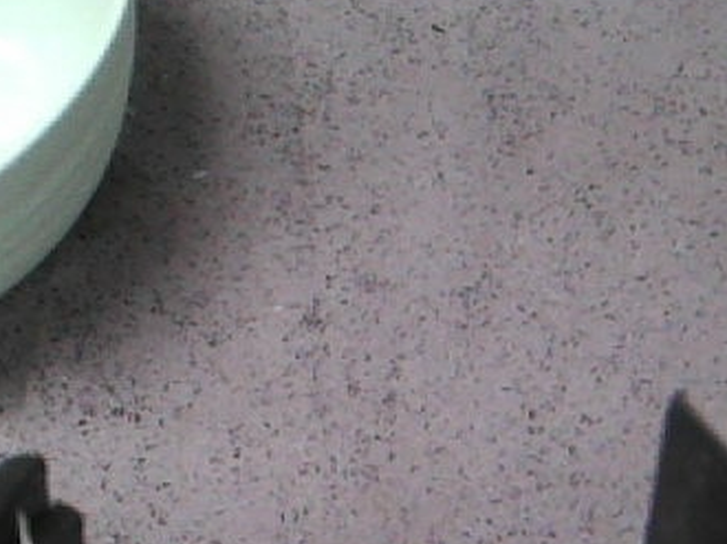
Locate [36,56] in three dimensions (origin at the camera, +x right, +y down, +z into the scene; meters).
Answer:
(-0.111, -0.073, 0.363)

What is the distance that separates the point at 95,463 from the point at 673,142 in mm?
216

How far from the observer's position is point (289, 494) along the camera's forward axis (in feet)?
1.00

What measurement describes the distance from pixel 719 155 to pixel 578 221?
57 millimetres

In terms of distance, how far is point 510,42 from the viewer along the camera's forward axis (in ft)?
1.31

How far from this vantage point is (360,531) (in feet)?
0.98

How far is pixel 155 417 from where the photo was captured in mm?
317

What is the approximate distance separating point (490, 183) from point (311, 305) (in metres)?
0.07

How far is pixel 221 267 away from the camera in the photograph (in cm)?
34.5

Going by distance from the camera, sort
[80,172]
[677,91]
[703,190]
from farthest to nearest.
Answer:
[677,91] > [703,190] > [80,172]

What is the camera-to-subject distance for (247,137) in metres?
0.38

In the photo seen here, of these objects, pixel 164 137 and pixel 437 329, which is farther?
pixel 164 137

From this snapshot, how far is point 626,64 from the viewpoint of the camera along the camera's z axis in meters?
0.39

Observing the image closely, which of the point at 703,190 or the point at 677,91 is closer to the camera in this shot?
the point at 703,190

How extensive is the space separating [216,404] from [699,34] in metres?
0.22

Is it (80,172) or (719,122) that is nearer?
(80,172)

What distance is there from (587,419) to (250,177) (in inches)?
5.36

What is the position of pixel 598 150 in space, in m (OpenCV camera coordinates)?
(0.080, -0.041, 0.371)

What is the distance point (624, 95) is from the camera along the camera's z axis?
384 millimetres

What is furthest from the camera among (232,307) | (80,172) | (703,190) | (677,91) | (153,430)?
(677,91)

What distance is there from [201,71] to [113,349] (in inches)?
4.61

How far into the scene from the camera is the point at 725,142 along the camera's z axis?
0.37m

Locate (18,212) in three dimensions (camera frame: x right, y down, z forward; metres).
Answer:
(-0.083, -0.014, 0.260)
